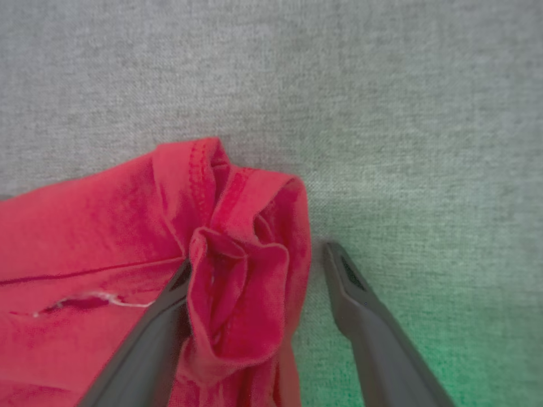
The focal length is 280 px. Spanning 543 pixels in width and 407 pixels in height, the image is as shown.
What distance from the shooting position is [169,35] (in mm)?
96

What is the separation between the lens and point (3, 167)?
0.105 meters

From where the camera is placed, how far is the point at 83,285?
0.095 m

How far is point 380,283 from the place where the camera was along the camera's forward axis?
0.084 m

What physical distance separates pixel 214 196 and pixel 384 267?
2.19 inches

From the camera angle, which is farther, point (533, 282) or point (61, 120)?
point (61, 120)

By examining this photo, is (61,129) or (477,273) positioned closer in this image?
(477,273)

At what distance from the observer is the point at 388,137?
0.085m

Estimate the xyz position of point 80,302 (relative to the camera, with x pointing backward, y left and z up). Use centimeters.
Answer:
(-9.5, 6.8, -3.5)

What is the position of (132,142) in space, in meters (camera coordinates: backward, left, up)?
(-0.096, 0.049, 0.022)

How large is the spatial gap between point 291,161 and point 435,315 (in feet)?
0.204

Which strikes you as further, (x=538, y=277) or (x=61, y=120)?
(x=61, y=120)

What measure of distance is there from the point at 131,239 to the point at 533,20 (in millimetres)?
143

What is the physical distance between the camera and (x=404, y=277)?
0.083 m

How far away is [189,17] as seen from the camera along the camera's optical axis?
9.6cm

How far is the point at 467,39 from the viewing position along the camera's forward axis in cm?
8.3

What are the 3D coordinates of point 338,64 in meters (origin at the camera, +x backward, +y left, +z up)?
(-0.088, -0.021, 0.044)

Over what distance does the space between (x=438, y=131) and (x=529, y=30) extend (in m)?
0.041

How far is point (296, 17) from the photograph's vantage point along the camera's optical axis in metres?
0.090

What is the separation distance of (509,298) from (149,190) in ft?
0.370

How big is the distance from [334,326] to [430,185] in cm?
5.1
